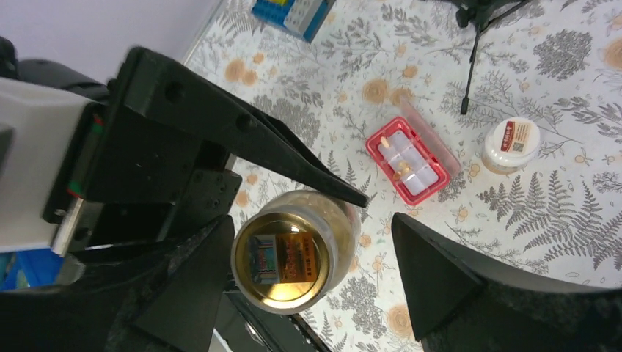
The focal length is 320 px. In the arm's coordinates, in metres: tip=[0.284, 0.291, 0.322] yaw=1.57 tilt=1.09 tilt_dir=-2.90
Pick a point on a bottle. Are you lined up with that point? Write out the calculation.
Bottle: at (513, 138)
Spot straight below the gripper: (312, 218)
Offset right in the image ≈ 0.113 m
Offset up in the image ≈ 0.080 m
Image right, in the arm's axes = (cos(yaw), sin(yaw)) = (cos(1.57), sin(1.57)) = (0.001, 1.000)
Image up, in the arm's axes = (-sin(yaw), cos(yaw)) = (-1.000, 0.001)
Move = offset right × image right + offset up × image up = 0.113 × (0.001, 1.000) + 0.080 × (-1.000, 0.001) = (-0.080, 0.113) m
Target = tip + move = (0.284, 0.291) + (-0.080, 0.113) = (0.204, 0.404) m
Length of the move = √((-0.080)² + 0.113²) = 0.138 m
Lined up (within 0.02 m)? 0.138 ≥ 0.02, so no
